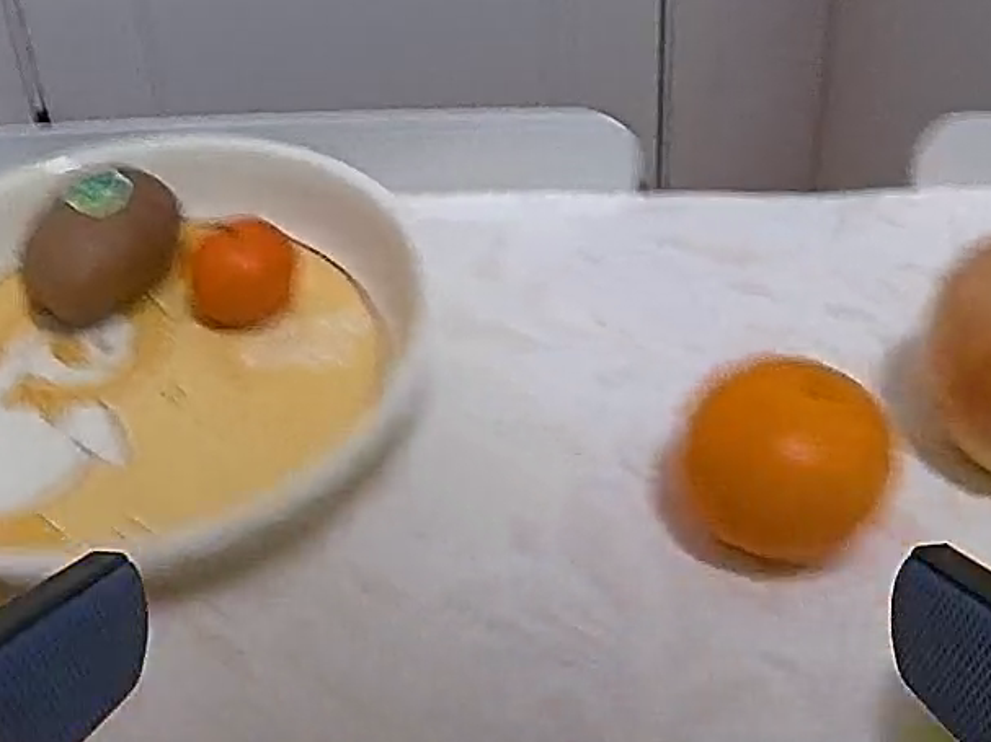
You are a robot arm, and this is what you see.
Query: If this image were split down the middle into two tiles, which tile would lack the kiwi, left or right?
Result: right
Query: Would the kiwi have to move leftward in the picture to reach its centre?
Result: no
